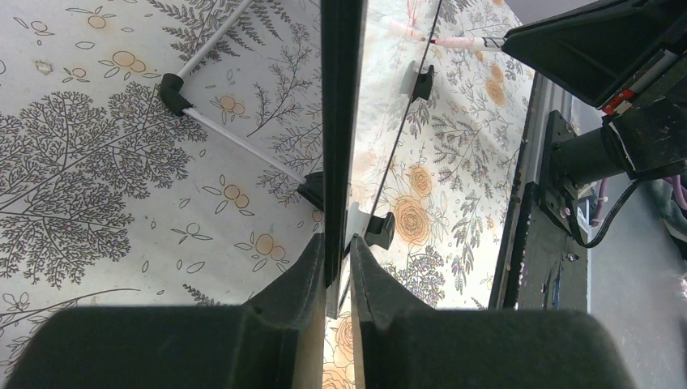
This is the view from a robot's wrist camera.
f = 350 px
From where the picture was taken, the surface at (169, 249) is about 17.9 cm away.
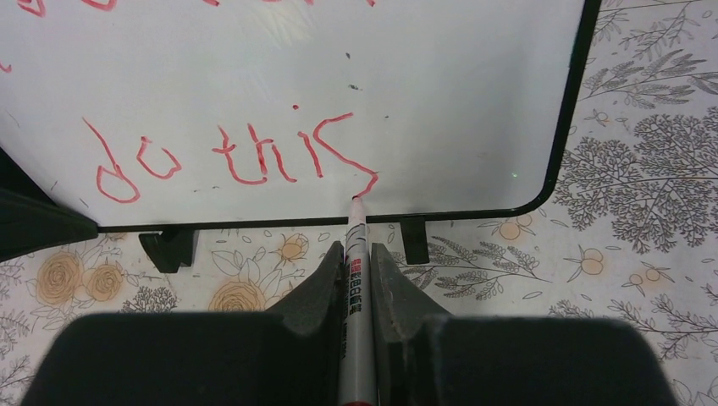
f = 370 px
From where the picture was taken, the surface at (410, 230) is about 19.6 cm away.
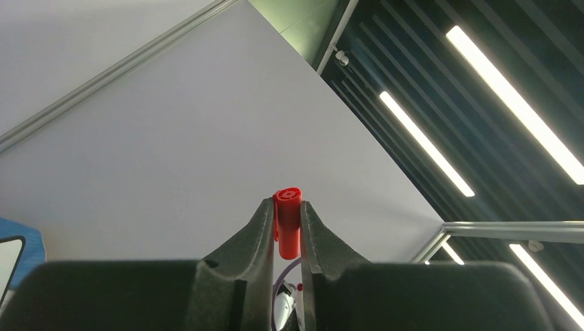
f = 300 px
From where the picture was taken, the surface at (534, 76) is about 156.4 cm away.
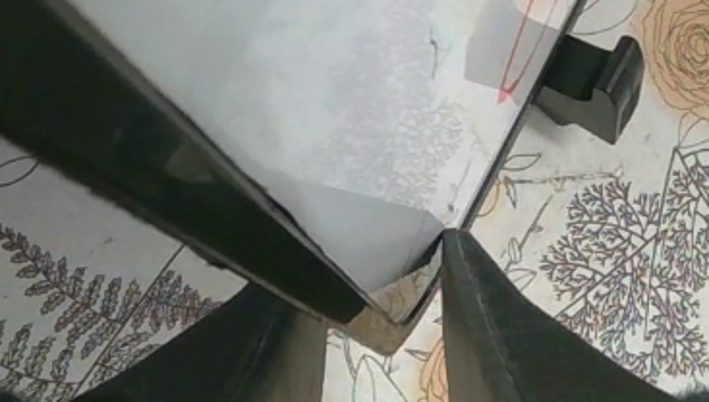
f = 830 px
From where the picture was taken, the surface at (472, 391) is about 9.3 cm away.
